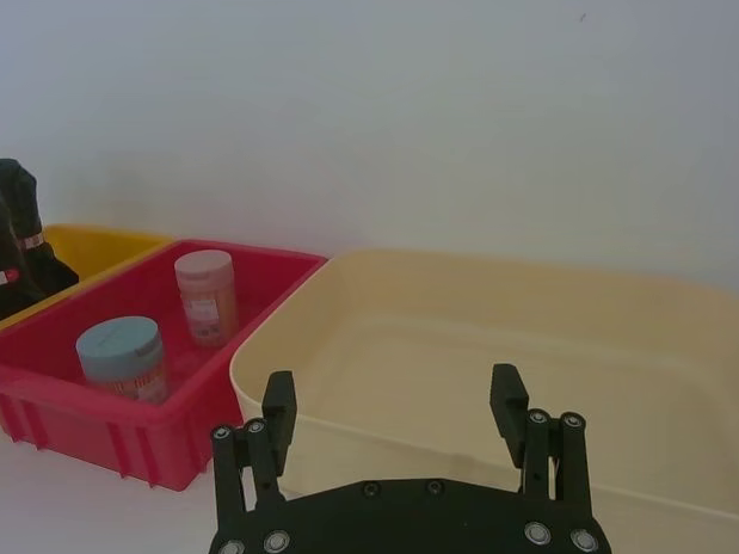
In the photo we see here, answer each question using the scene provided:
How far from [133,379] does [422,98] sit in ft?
1.017

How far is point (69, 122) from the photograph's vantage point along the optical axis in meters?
0.520

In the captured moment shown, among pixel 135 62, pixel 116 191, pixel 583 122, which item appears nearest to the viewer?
pixel 583 122

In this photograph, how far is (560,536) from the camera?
0.098 m

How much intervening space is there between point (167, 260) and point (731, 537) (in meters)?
0.478

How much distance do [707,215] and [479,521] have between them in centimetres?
36.8

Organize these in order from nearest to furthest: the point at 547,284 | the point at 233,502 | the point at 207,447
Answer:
the point at 233,502
the point at 207,447
the point at 547,284

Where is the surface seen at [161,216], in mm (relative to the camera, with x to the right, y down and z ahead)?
(-239, -69, 540)

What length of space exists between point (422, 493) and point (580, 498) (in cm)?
4.6

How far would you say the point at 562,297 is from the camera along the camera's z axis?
422mm

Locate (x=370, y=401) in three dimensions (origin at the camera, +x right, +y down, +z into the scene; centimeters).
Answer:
(0.1, 10.1, 37.9)

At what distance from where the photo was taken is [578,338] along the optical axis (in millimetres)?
423

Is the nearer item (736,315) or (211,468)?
(211,468)

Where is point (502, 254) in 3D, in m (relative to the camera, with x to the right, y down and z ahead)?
(0.123, -0.021, 0.435)

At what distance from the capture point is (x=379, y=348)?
0.442m

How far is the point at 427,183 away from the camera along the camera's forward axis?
0.431 meters

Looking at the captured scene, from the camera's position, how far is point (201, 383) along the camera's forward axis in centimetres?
28.9

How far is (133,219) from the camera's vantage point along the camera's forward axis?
553 millimetres

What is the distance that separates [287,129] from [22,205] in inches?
9.92

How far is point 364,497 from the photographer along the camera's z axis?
11.0cm

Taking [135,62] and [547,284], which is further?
[135,62]

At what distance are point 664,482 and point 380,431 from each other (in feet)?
0.620

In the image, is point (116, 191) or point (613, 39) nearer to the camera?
point (613, 39)
